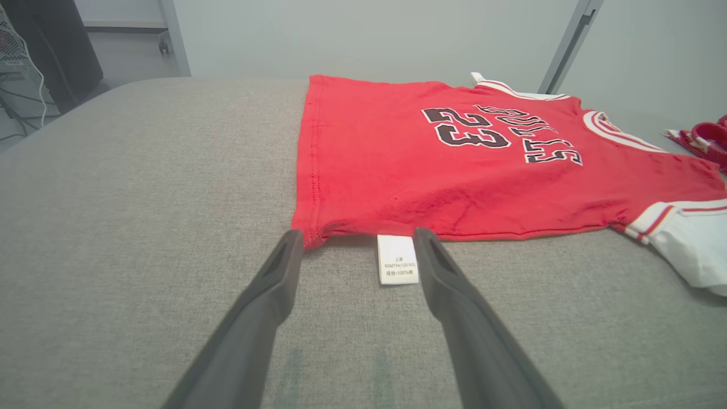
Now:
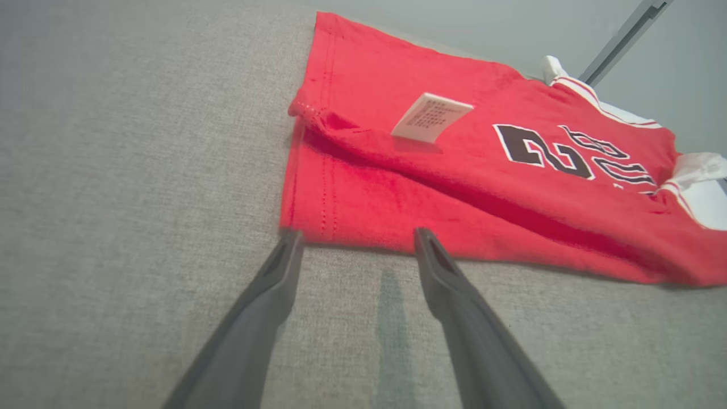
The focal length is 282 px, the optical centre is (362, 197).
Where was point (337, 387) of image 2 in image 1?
[317, 262]
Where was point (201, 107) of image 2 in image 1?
[232, 146]
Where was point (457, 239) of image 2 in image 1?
[386, 188]
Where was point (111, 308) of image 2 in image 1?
[198, 237]
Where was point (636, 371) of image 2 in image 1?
[529, 254]
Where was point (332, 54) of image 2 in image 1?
[311, 105]
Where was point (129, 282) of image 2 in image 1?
[205, 225]
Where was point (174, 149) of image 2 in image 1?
[220, 168]
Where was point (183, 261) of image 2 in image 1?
[231, 215]
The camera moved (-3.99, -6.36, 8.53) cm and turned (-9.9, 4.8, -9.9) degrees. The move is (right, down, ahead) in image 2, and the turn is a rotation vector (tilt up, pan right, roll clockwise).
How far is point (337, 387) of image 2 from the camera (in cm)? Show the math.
Same point in image 1: (317, 262)
Lens distortion: small
Corrected for the turn = (317, 262) rotated by (9.9, -4.8, 9.9) degrees = (287, 202)
Parallax in y = 202 − 387 = -185 px
Pixels from centre = 202 − 197 = 5 px
Depth = (focal length × move down − pixels from centre × move ahead) ÷ parallax = (282 × (-6.36) − 5 × 8.53) ÷ (-185) = (-1793.52 − 42.65) ÷ (-185) = -1836.17 ÷ (-185) = 9.9 cm
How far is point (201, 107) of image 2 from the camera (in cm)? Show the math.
Same point in image 1: (232, 146)
Lens distortion: small
Corrected for the turn = (232, 146) rotated by (9.9, -4.8, 9.9) degrees = (210, 64)
Parallax in y = 64 − 107 = -43 px
Pixels from centre = 64 − 197 = -133 px
Depth = (focal length × move down − pixels from centre × move ahead) ÷ parallax = (282 × (-6.36) − (-133) × 8.53) ÷ (-43) = (-1793.52 − (-1134.49)) ÷ (-43) = -659.03 ÷ (-43) = 15.3 cm
